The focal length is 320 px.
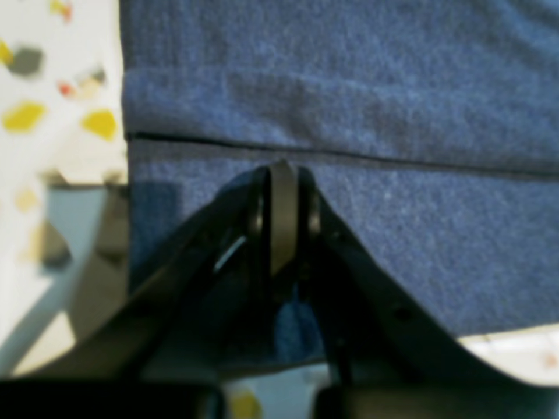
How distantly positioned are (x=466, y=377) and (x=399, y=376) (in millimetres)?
10

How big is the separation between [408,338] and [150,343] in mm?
46

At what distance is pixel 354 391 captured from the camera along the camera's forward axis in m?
0.041

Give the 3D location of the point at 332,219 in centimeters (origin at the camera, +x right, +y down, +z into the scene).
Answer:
(1.5, 0.3, 9.3)

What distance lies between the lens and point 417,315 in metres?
0.062

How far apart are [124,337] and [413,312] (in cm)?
5.5

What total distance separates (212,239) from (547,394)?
7.2cm

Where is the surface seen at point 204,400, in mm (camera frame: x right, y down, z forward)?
(-10, 24, 40)

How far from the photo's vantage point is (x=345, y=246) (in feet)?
0.274

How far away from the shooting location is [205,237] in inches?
3.38

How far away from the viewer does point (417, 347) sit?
5.5 centimetres

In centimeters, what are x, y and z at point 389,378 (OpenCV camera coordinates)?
(2.0, 3.1, 5.7)

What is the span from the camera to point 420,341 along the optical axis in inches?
2.23

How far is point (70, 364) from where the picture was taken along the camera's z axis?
0.050 metres

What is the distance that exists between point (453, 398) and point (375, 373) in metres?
0.023

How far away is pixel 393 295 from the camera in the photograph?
67mm

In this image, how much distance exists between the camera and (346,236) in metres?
0.087
